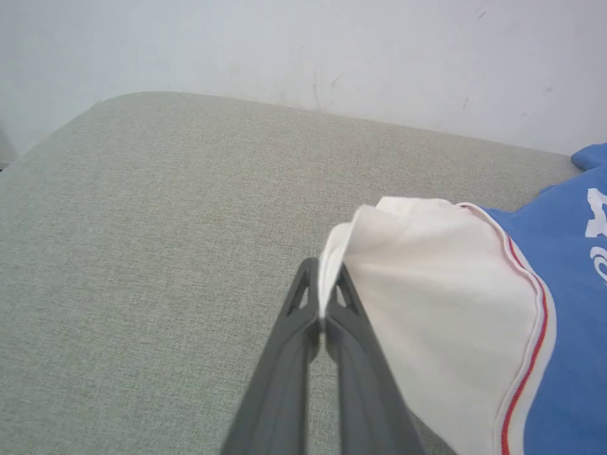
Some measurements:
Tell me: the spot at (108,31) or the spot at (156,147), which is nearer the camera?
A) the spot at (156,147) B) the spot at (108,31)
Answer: A
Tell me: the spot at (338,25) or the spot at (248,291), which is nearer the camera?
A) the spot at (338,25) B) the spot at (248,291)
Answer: B
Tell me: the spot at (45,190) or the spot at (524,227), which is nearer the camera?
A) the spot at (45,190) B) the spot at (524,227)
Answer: B
